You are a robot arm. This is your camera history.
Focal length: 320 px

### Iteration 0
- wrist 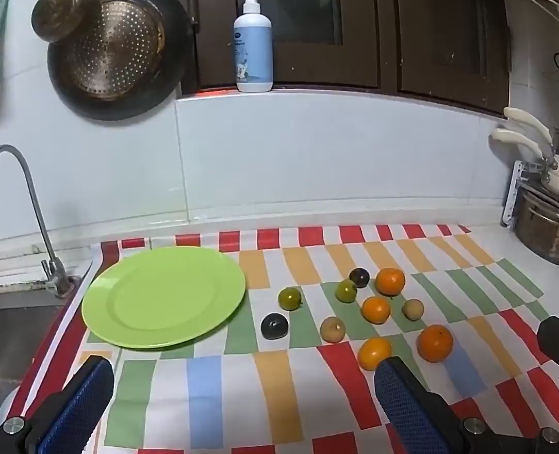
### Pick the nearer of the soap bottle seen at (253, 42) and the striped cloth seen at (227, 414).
The striped cloth

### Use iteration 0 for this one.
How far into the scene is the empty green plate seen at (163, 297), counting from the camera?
~381 mm


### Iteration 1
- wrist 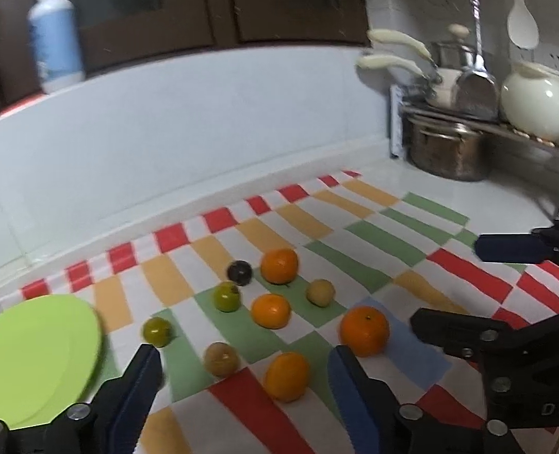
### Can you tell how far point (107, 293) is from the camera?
~330 mm

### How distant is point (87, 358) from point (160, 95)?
~324 mm

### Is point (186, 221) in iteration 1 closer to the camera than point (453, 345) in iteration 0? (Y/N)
N

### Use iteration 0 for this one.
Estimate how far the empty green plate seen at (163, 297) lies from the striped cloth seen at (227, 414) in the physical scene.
~193 mm


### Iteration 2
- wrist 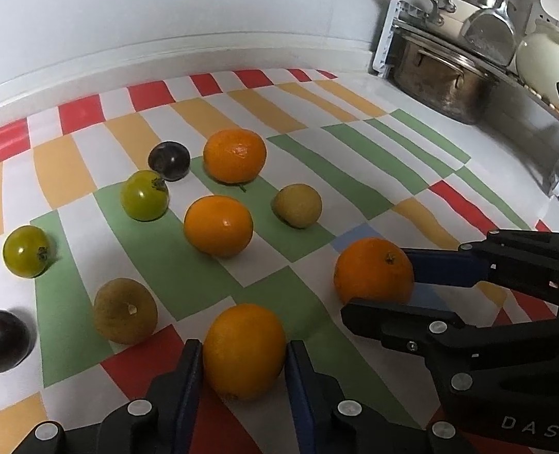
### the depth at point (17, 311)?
~112 mm

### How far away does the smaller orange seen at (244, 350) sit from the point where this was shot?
~99 mm


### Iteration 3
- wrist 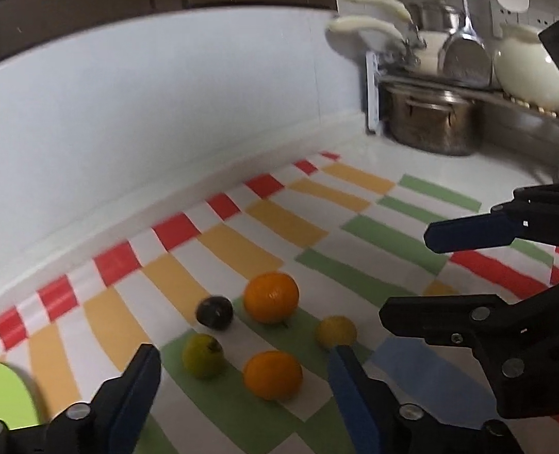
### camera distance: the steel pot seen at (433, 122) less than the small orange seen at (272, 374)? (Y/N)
N

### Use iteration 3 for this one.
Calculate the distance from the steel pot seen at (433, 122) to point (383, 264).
~333 mm

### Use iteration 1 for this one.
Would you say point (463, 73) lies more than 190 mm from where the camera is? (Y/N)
Y

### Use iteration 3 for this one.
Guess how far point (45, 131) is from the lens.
~227 mm

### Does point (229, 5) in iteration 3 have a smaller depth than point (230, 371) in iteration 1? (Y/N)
N

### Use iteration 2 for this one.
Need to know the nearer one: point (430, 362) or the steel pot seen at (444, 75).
Point (430, 362)

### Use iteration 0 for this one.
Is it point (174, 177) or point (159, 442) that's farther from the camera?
Point (174, 177)

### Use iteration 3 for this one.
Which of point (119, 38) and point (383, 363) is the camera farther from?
Point (119, 38)

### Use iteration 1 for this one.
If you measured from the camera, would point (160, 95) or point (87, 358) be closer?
Point (87, 358)

